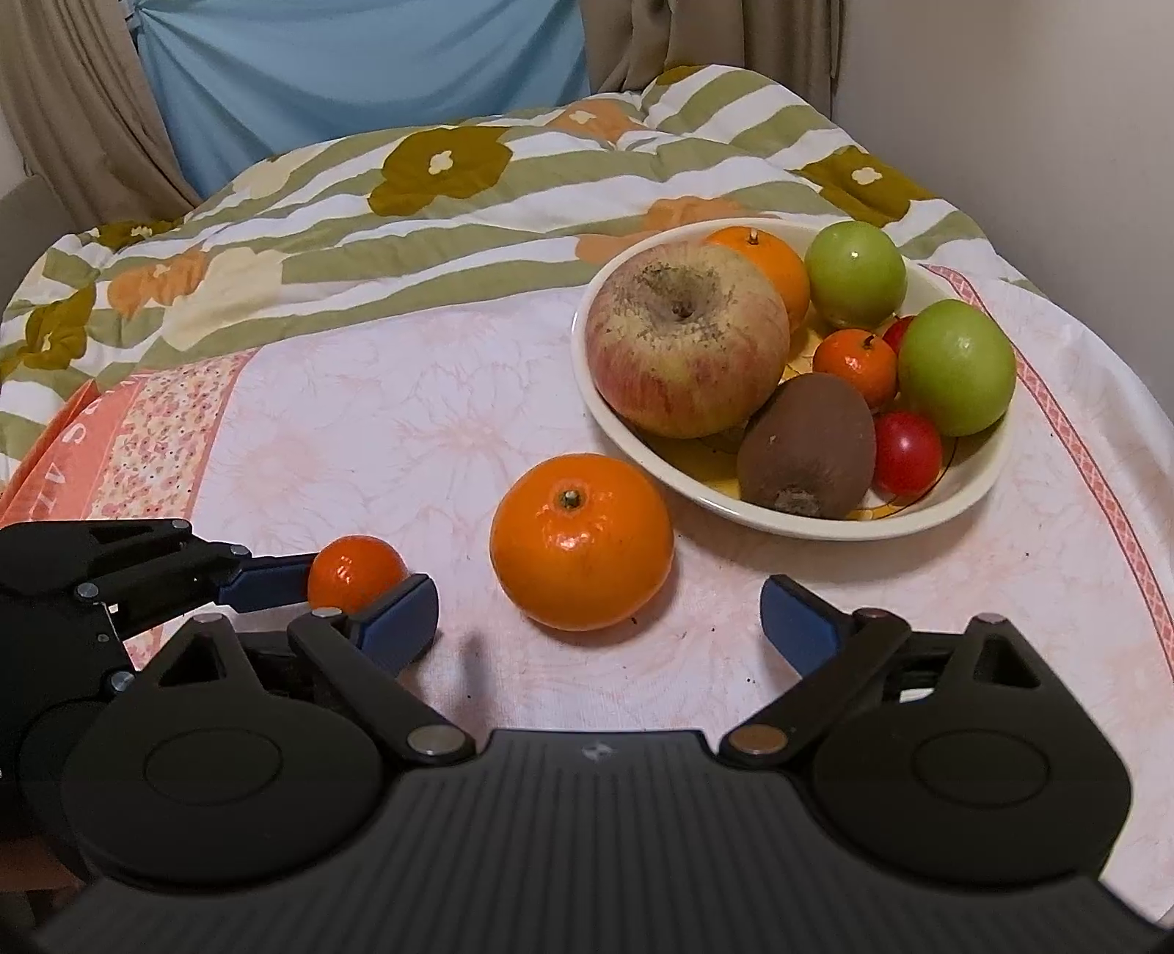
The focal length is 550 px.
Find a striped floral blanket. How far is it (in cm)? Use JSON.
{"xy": [456, 199], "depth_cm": 73.8}
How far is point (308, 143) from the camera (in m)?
1.145
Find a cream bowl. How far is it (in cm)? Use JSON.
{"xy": [947, 507], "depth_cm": 15.7}
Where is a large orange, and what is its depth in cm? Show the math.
Location: (582, 540)
Endpoints: (515, 604), (648, 480)
Size in pixels = √((648 − 515)² + (604 − 480)²) = 182 px
Real size ≈ 5.7 cm
Distance = focal length × real size / size in pixels = 550 × 5.7 / 182 = 17.2 cm
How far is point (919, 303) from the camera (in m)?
0.245
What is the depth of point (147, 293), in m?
0.700
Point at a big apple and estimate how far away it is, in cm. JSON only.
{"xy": [687, 349], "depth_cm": 16.5}
